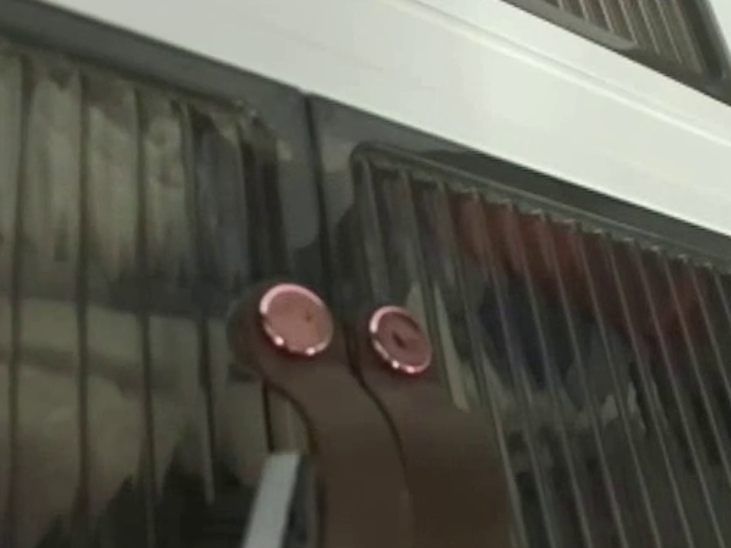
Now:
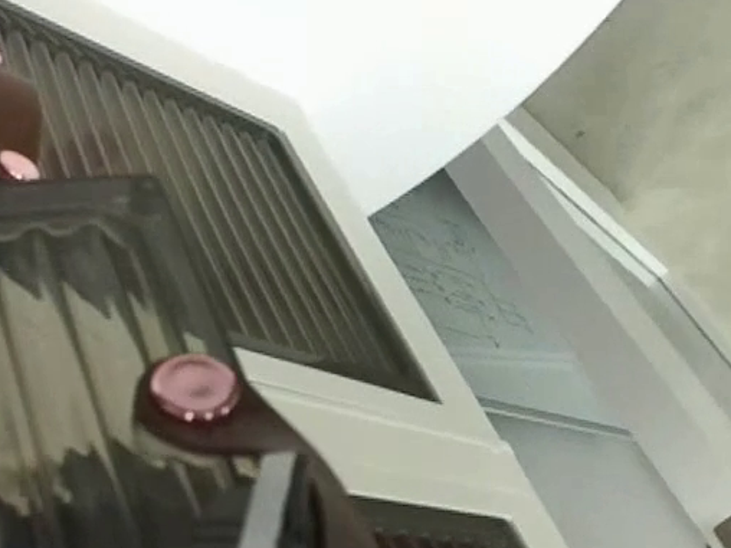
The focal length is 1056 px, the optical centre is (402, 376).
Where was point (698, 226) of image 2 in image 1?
out of view
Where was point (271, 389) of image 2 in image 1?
[559, 67]
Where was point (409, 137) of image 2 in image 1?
out of view
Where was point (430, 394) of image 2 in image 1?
out of view
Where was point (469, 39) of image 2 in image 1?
out of view
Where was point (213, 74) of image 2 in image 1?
out of view
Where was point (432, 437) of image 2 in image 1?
out of view
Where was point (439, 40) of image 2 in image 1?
out of view
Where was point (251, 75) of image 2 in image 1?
out of view
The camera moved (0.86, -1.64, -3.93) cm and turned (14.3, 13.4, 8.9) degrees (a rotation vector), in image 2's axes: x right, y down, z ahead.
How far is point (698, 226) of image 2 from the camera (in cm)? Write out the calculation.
Same point in image 1: out of view, so can't triangulate
Depth by eye ≈ 213.6 cm
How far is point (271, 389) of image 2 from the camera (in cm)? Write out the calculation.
Same point in image 1: (559, 67)
Lens distortion: small
With the camera's turn undone = (559, 67) rotated by (-14.3, -13.4, -8.9) degrees = (282, 339)
Parallax in y = 339 - 389 = -50 px
Pixels from centre = 339 - 376 = -37 px
Depth = (focal length · move down - pixels from centre · move ahead) / parallax = (1056 · (-1.64) - (-37) · (-3.93)) / (-50) = (-1731.84 - 145.41) / (-50) = -1877.25 / (-50) = 37.5 cm
